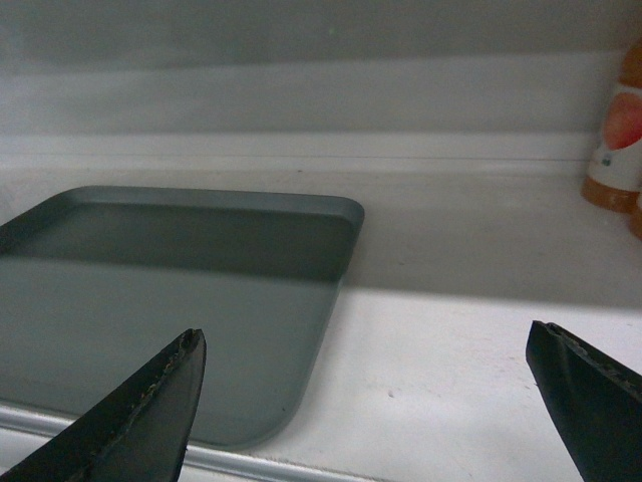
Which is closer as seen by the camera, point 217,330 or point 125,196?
point 217,330

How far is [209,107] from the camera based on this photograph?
48.1cm

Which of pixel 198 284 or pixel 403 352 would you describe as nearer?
pixel 403 352

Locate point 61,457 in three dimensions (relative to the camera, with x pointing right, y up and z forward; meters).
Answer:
(-0.041, -0.032, 0.061)

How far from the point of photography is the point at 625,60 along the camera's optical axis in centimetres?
32.7

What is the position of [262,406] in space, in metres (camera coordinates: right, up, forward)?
(-0.036, -0.087, 0.220)

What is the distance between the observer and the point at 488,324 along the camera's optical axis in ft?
0.87

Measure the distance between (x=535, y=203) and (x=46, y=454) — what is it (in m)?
0.43

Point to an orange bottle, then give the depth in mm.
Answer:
[615, 140], 344 mm

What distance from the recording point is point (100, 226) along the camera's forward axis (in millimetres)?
419

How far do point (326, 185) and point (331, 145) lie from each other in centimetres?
5.1

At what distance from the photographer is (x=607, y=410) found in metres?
0.08

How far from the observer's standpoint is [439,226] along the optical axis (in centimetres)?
37.6

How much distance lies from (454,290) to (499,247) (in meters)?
0.08

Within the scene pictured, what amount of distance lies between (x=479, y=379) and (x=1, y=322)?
0.34m

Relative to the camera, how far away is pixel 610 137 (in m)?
0.35

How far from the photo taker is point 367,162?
0.48m
